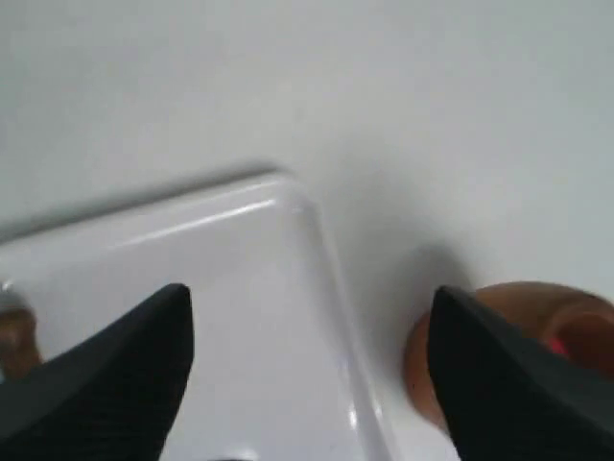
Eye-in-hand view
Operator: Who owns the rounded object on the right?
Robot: Can't tell from the photo.
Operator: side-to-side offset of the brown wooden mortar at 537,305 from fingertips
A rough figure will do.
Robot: 5 inches to the right
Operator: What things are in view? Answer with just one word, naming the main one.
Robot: Tray
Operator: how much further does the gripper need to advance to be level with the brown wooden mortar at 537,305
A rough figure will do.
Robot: 4 inches
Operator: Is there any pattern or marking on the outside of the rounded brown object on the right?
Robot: Its outside looks smooth and plain, with no clear pattern or marking.
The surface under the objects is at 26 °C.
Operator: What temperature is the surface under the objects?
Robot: 26 °C
